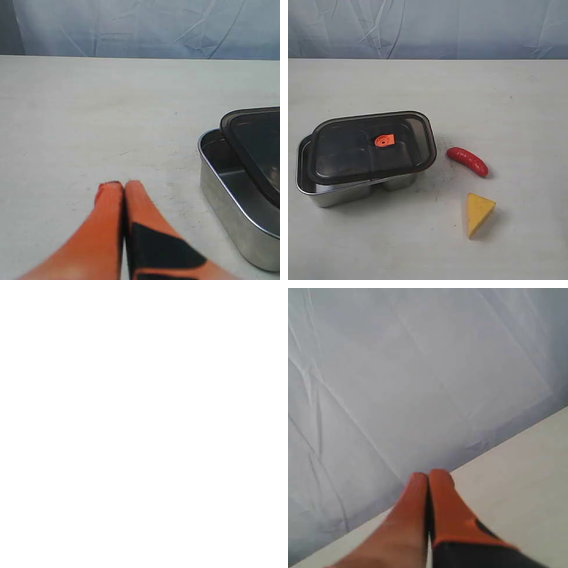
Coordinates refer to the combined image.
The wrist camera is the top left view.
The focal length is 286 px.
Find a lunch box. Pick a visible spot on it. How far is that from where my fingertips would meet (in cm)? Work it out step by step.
Where the fingertips would meet: pixel (124, 203), depth ≈ 12.0 cm
Lunch box: pixel (238, 204), depth ≈ 25.0 cm
Forward = object depth - fingertip depth = 25.0 - 12.0 = 13.0 cm
Right of the fingertips ≈ 10.0 cm
Down from the fingertips ≈ 3.5 cm
Distance = sqrt(forward^2 + right^2 + down^2) = sqrt(13.0^2 + 10.0^2 + 3.5^2) = 16.8 cm
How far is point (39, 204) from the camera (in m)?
0.324
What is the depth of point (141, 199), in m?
0.098
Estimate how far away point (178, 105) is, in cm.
49.4
